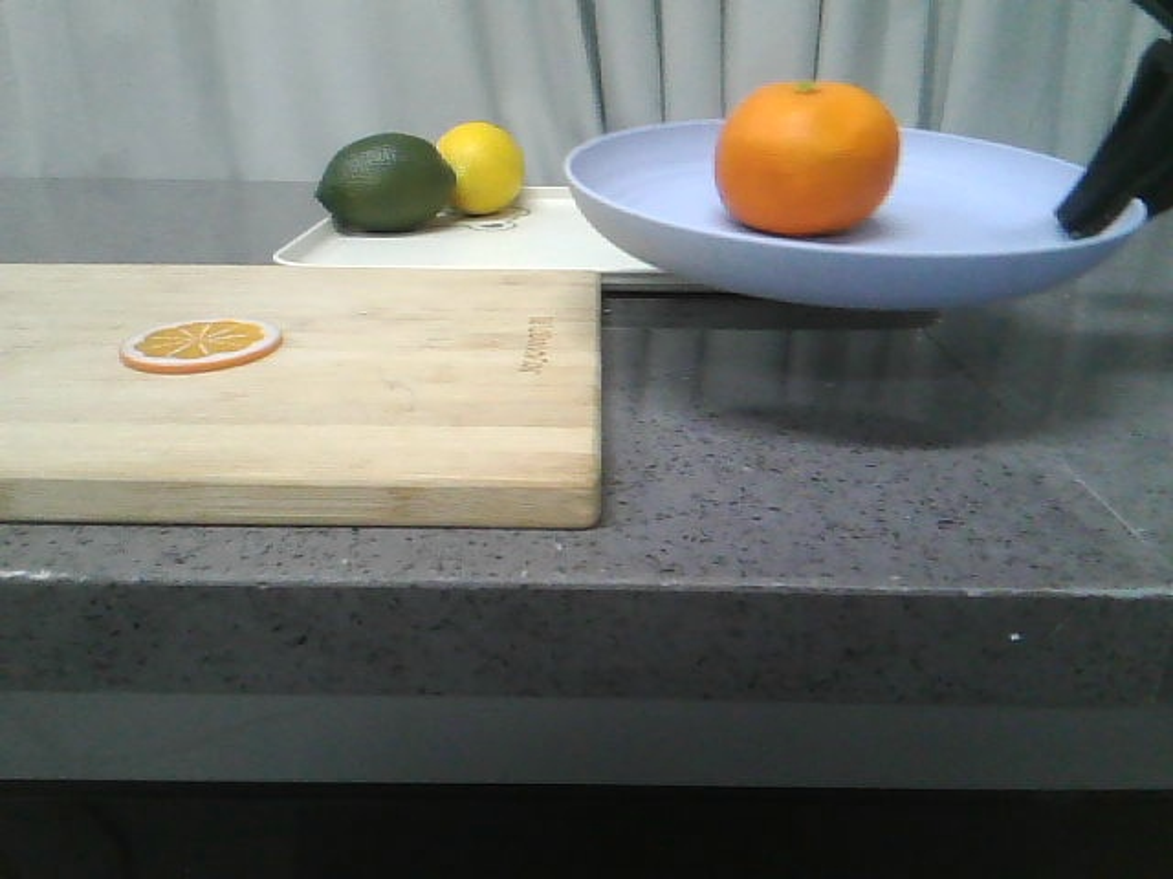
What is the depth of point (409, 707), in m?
0.284
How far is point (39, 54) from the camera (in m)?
0.791
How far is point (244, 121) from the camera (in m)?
0.832
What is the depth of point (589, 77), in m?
0.789
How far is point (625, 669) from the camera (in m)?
0.253
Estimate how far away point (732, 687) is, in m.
0.255
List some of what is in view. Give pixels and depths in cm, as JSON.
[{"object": "green lime", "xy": [389, 182], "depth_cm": 58.5}, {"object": "yellow lemon", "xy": [488, 163], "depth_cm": 64.0}]
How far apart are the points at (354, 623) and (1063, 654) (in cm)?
19.5
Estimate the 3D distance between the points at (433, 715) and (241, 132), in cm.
71.8
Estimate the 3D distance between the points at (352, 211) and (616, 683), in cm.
43.1
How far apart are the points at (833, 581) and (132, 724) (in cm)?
22.1
